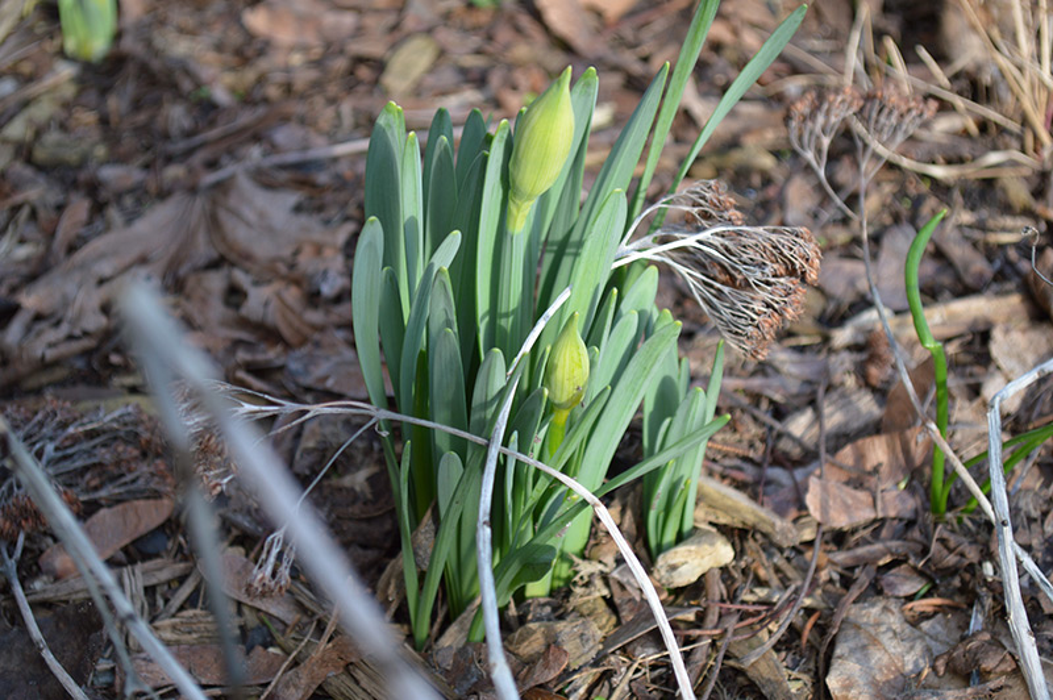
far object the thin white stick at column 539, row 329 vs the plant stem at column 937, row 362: The plant stem.
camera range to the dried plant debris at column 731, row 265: 37.6 cm.
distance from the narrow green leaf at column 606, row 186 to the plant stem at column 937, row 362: 13.2 cm.
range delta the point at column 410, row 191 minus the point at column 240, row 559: -8.8 cm.
